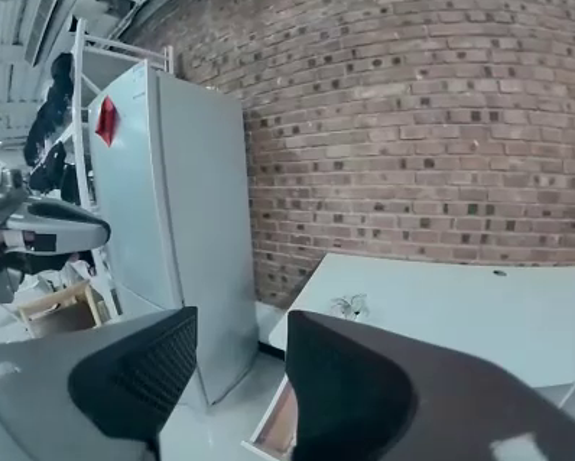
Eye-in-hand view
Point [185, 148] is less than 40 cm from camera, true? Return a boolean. false
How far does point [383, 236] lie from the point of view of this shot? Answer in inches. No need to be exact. 36 in or so.
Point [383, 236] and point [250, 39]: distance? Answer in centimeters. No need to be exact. About 114 cm apart.
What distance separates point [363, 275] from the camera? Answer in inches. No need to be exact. The depth is 32 in.
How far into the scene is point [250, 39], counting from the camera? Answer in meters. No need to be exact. Roughly 0.85 m from the viewpoint.
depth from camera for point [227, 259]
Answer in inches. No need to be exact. The depth is 37 in.
